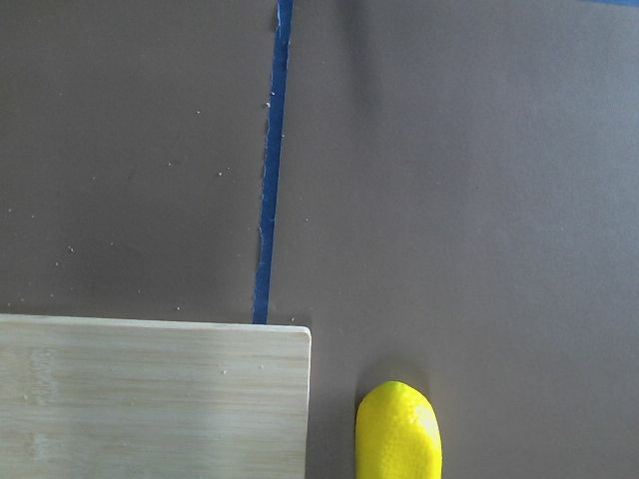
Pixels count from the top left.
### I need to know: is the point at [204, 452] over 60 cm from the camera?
no

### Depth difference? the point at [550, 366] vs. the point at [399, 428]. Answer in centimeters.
Roughly 4.7 cm.

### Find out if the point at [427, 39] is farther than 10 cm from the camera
yes

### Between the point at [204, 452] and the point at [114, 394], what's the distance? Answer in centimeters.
I'd say 7.1 cm.

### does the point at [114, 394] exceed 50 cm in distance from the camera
no

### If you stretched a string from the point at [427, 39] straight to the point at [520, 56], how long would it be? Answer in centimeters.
Somewhere around 6.5 cm.

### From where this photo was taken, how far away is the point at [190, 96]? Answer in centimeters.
The camera is 31.0 cm from the point at [190, 96].

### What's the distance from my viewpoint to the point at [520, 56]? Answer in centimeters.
The point at [520, 56] sits about 31.7 cm away.

